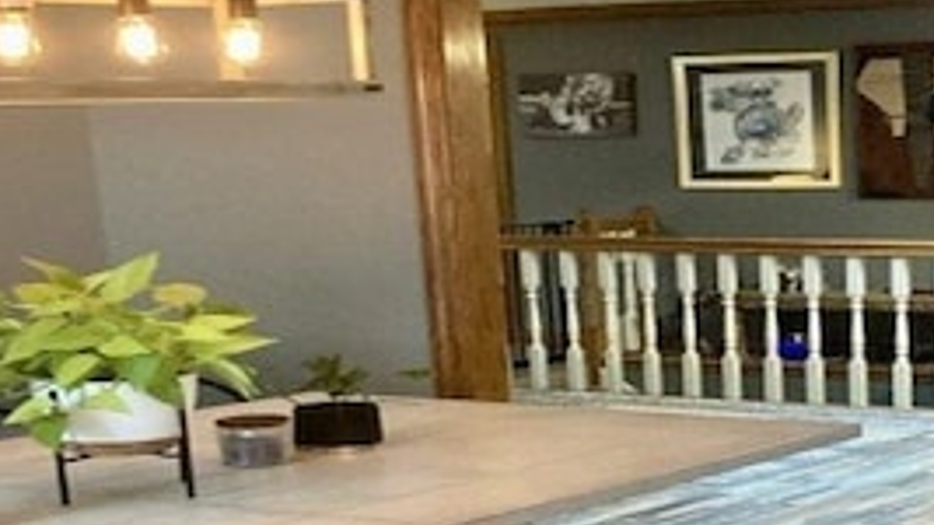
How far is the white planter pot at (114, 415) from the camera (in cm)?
319.1
